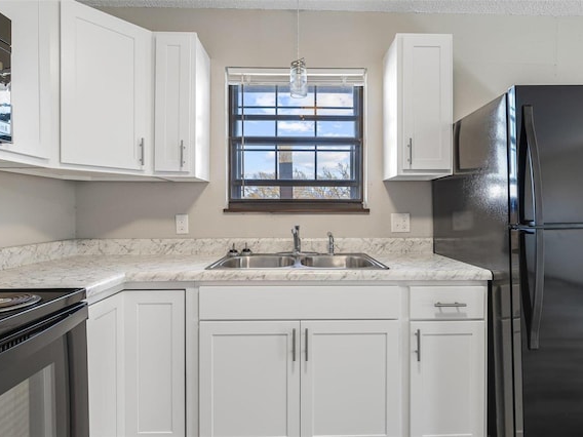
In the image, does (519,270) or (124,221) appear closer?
(519,270)

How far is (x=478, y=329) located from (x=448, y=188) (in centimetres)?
83

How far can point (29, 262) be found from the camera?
5.97ft

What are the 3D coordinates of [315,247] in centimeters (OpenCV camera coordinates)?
(16, 19, 220)

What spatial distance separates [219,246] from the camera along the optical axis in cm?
222

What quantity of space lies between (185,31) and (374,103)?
51.6 inches

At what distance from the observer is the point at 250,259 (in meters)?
2.12

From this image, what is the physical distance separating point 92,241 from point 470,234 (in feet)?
7.34

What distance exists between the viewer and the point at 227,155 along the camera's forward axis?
7.46 feet

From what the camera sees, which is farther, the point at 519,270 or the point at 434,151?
the point at 434,151

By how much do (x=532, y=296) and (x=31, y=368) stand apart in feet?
5.64

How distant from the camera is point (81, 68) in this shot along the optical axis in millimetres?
1645

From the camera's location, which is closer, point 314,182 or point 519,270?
point 519,270

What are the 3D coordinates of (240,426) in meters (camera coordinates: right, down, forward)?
(-0.23, 0.95, 1.57)

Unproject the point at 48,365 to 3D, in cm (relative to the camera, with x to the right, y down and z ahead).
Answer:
(-71, 43, 103)

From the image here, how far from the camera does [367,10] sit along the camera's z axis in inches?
87.2

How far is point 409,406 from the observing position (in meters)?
1.58

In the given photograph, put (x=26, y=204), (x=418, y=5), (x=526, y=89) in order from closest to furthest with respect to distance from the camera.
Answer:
(x=526, y=89) → (x=26, y=204) → (x=418, y=5)

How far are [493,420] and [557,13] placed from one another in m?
2.50

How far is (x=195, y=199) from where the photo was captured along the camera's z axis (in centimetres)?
225

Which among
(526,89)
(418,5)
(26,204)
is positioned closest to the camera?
(526,89)

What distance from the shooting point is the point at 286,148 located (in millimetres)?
2345

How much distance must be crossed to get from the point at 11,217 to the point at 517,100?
2.38 metres
